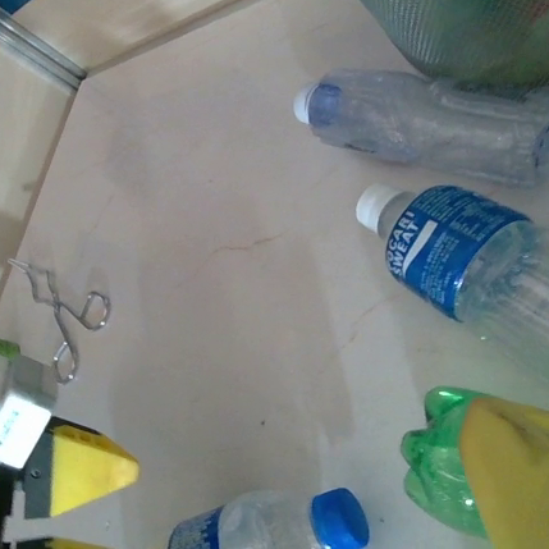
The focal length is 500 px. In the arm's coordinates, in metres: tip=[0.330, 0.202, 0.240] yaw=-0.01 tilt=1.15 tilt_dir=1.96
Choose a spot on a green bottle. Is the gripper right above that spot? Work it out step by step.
Green bottle: pixel (435, 466)
Spot straight below the gripper: (517, 493)
Error right in the image ≈ -0.017 m
Error up in the image ≈ 0.008 m
Image right, in the arm's axes = (cos(yaw), sin(yaw)) = (cos(-0.01), sin(-0.01)) = (1.000, -0.010)
Image up, in the arm's axes = (-sin(yaw), cos(yaw)) = (0.010, 1.000)
Move = error right × image right + error up × image up = -0.017 × (1.000, -0.010) + 0.008 × (0.010, 1.000) = (-0.017, 0.008) m
Goal = tip + move = (0.330, 0.202) + (-0.017, 0.008) = (0.313, 0.210) m
Distance to move = √((-0.017)² + 0.008²) = 0.019 m
Lined up (within 0.02 m)? 0.019 < 0.02, so yes
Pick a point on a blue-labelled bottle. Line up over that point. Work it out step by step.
Blue-labelled bottle: pixel (465, 255)
Spot straight below the gripper: (517, 493)
Error right in the image ≈ 0.019 m (measured parallel to the ground, though from here the point appears left of the landing spot)
Error up in the image ≈ 0.097 m
Image right, in the arm's axes = (cos(yaw), sin(yaw)) = (cos(-0.01), sin(-0.01)) = (1.000, -0.010)
Image up, in the arm's axes = (-sin(yaw), cos(yaw)) = (0.010, 1.000)
Move = error right × image right + error up × image up = 0.019 × (1.000, -0.010) + 0.097 × (0.010, 1.000) = (0.020, 0.097) m
Goal = tip + move = (0.330, 0.202) + (0.020, 0.097) = (0.350, 0.299) m
Distance to move = √(0.020² + 0.097²) = 0.099 m
Lined up to begin with (within 0.02 m)? 0.099 ≥ 0.02, so no
